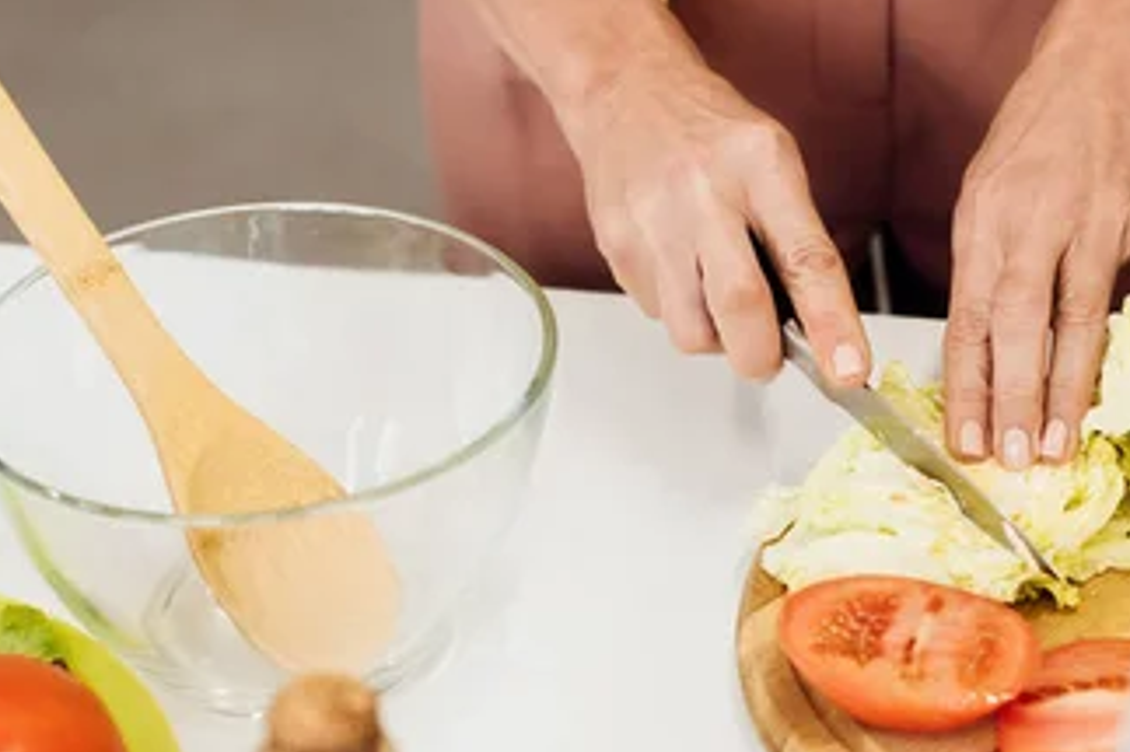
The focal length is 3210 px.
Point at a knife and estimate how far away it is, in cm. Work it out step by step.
Position in the image: (893, 424)
Opposite edges: (753, 250), (1058, 578)
Size in the image = √((1058 - 753)² + (578 - 250)²) = 448 px
Actual size ≈ 14.2 cm
Distance = focal length · actual size / size in the image = 3210 · 14.2 / 448 = 101.7 cm
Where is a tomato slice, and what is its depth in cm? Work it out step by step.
Position in the image: (907, 652)
Opposite edges: (781, 631), (1033, 669)
Size in the image = √((1033 - 781)² + (669 - 631)²) = 255 px
Actual size ≈ 7.6 cm
Distance = focal length · actual size / size in the image = 3210 · 7.6 / 255 = 95.7 cm
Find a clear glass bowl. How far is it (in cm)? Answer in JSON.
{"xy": [316, 372], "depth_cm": 108.4}
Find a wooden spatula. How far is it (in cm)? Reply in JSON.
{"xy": [169, 389], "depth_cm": 97.5}
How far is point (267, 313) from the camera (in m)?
1.094
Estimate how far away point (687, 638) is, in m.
1.004
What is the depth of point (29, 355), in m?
1.023
